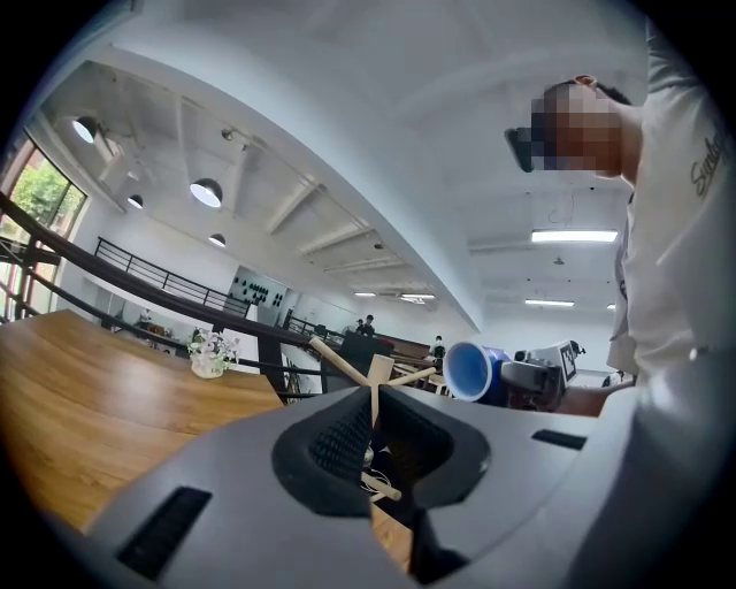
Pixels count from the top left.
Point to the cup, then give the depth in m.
469,372, 0.19 metres

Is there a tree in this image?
Yep.

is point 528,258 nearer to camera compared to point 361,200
Nope.

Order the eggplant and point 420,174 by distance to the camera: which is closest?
Not in this picture.

